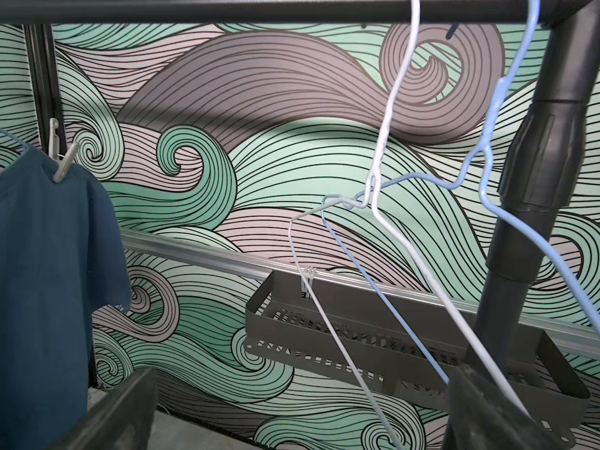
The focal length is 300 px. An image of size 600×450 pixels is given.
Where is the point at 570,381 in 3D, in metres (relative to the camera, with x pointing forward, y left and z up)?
(0.346, -0.306, -0.164)

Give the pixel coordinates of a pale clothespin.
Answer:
[61,165]

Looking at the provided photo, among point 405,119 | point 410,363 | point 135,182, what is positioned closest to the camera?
point 410,363

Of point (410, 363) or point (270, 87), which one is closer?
point (410, 363)

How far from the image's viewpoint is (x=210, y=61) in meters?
0.486

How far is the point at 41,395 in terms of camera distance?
0.386 metres

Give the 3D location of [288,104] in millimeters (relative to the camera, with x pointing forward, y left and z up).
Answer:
(469, 18, 180)

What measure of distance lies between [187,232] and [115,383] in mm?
475

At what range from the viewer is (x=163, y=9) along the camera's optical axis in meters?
0.193

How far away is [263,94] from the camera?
0.476 meters

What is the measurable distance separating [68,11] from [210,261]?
40.0cm

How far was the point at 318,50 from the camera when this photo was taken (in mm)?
434

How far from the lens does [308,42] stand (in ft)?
1.430

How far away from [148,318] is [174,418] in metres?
0.220

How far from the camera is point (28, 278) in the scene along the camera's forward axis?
36.9 centimetres

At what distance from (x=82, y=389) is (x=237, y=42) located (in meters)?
0.542

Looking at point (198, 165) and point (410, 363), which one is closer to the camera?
point (410, 363)

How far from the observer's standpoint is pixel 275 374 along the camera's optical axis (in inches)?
24.67
